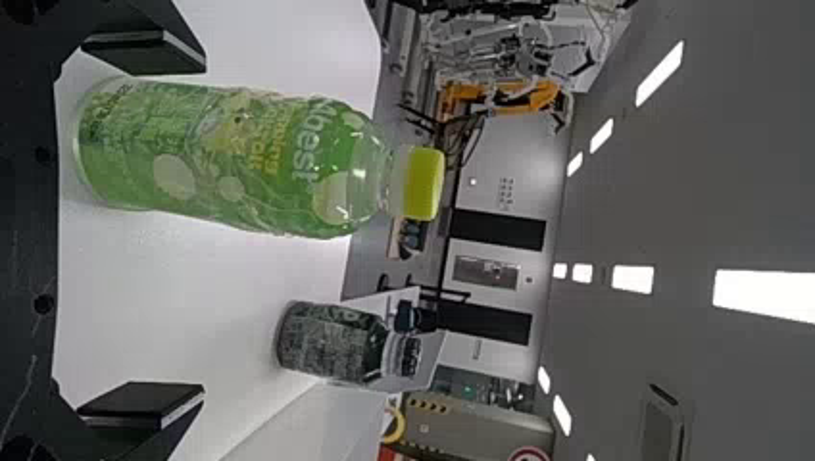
Can you tell whether the bottle at (256, 160) is broader than 12 centimeters? Answer yes or no.
no
The bottle at (256, 160) is how far from the camera?
15.4 centimeters
What's the biggest dimension of the bottle at (256, 160)?
15.3 centimeters
